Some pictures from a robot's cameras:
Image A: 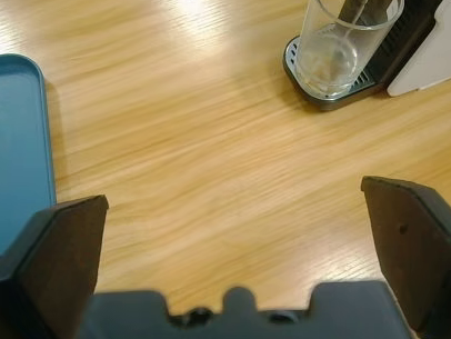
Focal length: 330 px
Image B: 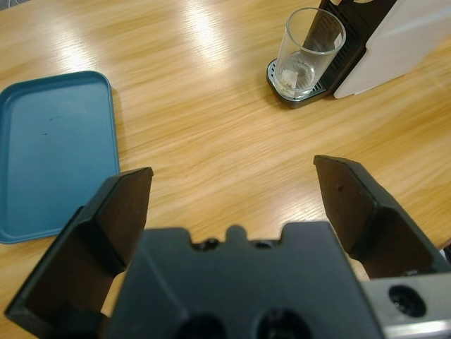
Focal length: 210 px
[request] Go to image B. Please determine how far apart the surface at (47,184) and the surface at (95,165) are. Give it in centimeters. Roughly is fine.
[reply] 7 cm
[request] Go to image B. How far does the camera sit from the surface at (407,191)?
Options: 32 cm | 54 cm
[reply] 32 cm
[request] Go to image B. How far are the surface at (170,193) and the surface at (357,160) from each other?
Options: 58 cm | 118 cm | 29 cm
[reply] 29 cm
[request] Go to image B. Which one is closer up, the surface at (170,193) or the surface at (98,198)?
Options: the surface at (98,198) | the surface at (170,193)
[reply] the surface at (98,198)
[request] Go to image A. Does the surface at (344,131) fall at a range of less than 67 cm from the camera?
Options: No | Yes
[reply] Yes
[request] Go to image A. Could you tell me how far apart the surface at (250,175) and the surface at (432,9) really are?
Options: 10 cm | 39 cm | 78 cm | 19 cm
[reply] 19 cm
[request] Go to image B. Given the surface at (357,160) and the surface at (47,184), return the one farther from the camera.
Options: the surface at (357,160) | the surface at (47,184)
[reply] the surface at (357,160)
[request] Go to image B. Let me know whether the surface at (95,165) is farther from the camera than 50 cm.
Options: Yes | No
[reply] No
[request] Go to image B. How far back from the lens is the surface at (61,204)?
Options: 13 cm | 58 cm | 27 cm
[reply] 27 cm
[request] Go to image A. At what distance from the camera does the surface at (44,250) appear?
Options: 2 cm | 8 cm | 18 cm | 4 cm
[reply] 8 cm
